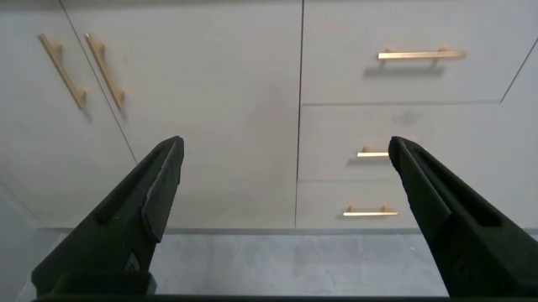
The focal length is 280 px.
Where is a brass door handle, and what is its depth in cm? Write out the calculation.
Position in the image: (96, 45)
Edge pixels: (93, 39), (123, 103)
Apparent size = √((123 - 93)² + (103 - 39)²) = 71 px
Physical size ≈ 12.4 cm
Depth = focal length · physical size / apparent size = 280 · 12.4 / 71 = 48.9 cm
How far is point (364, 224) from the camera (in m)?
0.777
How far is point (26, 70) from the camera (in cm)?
50.6
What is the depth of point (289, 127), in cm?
56.6
